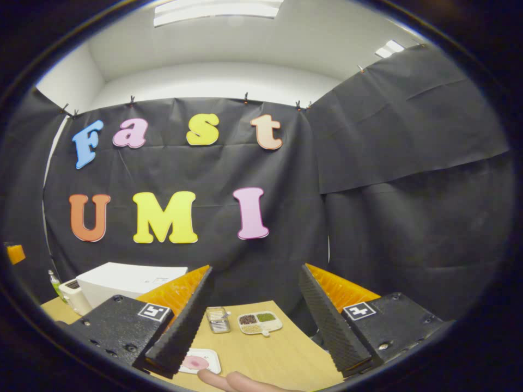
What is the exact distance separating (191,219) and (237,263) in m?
0.347

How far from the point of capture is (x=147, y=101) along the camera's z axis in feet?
2.541

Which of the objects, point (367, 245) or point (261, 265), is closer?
point (367, 245)

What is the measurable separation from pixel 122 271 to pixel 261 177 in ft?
2.849

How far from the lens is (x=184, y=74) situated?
0.909 meters

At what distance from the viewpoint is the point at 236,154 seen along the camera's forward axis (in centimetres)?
92.5

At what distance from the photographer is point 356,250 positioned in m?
0.762

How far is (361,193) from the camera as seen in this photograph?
75.0 centimetres

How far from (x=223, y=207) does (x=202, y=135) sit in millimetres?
472

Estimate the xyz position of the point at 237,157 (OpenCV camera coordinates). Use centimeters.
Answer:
(-12.7, -23.9, 92.2)

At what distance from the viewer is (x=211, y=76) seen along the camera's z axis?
0.977 meters

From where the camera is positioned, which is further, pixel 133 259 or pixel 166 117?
pixel 166 117

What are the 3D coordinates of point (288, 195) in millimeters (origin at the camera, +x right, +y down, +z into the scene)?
(155, -9, 969)

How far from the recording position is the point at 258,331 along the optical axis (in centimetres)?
45.3

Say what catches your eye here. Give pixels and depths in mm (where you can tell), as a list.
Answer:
- white appliance (74, 292)
- table (281, 354)
- microwave (129, 278): 424 mm
- small metal container (218, 318): 474 mm

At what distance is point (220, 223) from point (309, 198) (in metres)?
0.531

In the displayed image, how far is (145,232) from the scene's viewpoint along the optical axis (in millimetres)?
706
